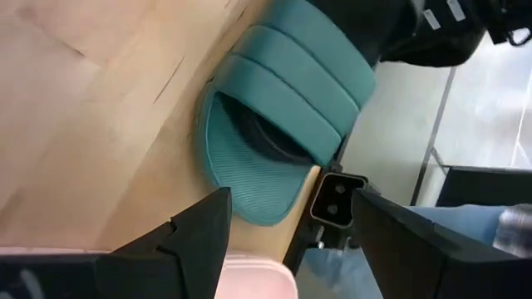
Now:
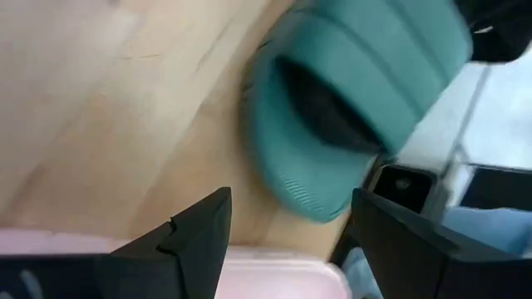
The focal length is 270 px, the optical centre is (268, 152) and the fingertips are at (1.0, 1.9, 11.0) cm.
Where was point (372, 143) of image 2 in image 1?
[305, 157]
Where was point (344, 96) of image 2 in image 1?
[273, 122]
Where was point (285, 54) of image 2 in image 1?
[223, 90]
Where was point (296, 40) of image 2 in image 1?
[231, 77]
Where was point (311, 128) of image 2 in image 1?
[253, 147]
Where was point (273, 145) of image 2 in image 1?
[221, 163]
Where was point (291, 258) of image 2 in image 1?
[247, 259]
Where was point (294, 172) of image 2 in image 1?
[241, 184]
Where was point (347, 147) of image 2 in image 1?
[286, 161]
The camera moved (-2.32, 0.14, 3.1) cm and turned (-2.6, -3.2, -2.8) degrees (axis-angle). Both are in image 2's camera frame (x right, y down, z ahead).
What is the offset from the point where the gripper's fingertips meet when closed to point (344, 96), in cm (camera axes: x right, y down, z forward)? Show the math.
Same point in image 1: (273, 122)
Lens distortion: small
With the camera's turn undone = (273, 122) rotated by (2.6, 3.2, 2.8) degrees = (290, 110)
Disparity in x = 290 − 344 = -54 px
Pixels from centre = 290 − 268 = 22 px
Depth = (focal length × move right − pixels from centre × move ahead) ÷ disparity = (270 × (-2.32) − 22 × 3.1) ÷ (-54) = (-626.4 − 68.2) ÷ (-54) = -694.6 ÷ (-54) = 12.9 cm
Right of the camera = (x − centre x) × depth ÷ focal length = (344 − 268) × 12.9 ÷ 270 = 3.6 cm
Down from the camera = (y − centre y) × depth ÷ focal length = (96 − 152) × 12.9 ÷ 270 = -2.7 cm
Offset = (right, down, depth) − fingertips = (3.6, -2.7, 12.9) − (1.0, 1.9, 11.0) = (2.6, -4.6, 1.9) cm
Is that point where the fingertips would close? no
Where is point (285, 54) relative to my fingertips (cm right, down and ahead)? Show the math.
Same point in image 1: (223, 90)
Lens distortion: small
With the camera's turn undone = (223, 90) rotated by (2.6, 3.2, 2.8) degrees = (241, 76)
Disparity in x = 241 − 285 = -44 px
Pixels from centre = 241 − 268 = -27 px
Depth = (focal length × move right − pixels from centre × move ahead) ÷ disparity = (270 × (-2.32) − (-27) × 3.1) ÷ (-44) = (-626.4 − (-83.7)) ÷ (-44) = -542.7 ÷ (-44) = 12.3 cm
Right of the camera = (x − centre x) × depth ÷ focal length = (285 − 268) × 12.3 ÷ 270 = 0.8 cm
Down from the camera = (y − centre y) × depth ÷ focal length = (54 − 152) × 12.3 ÷ 270 = -4.5 cm
Offset = (right, down, depth) − fingertips = (0.8, -4.5, 12.3) − (1.0, 1.9, 11.0) = (-0.2, -6.4, 1.3) cm
Is that point where the fingertips would close? no
